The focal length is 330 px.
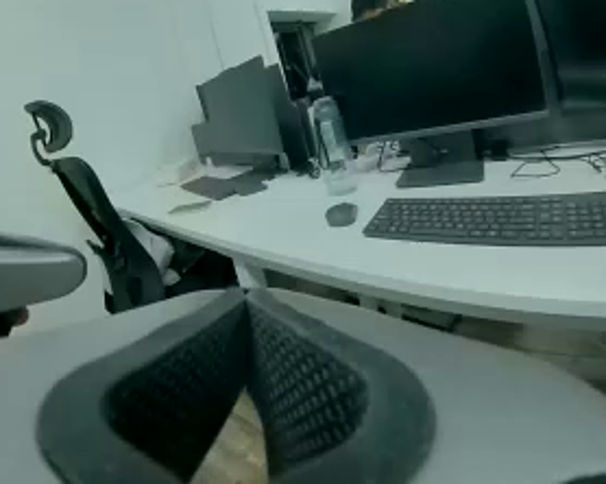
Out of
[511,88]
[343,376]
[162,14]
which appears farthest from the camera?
[162,14]

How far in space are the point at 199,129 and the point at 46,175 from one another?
2.752ft

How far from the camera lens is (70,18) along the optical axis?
4.008ft

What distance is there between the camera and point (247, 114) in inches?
42.51

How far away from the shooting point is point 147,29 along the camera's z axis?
1564 mm

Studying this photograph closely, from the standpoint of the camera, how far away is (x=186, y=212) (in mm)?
1032

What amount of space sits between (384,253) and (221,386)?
499 mm

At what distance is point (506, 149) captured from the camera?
0.809 meters

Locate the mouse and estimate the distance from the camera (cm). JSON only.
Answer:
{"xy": [338, 216], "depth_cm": 70.6}

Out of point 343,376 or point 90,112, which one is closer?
point 343,376

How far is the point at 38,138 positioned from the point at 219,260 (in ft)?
2.614

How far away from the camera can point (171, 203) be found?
1.174 m

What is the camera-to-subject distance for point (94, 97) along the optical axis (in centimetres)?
143.4

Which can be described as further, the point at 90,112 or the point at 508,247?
the point at 90,112

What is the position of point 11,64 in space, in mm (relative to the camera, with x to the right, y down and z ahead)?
(-1435, -773, 1074)

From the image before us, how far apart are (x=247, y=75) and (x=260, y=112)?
0.457ft

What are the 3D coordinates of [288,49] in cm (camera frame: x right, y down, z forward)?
(-10.0, -188.1, 287.1)

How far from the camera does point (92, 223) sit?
0.993 metres
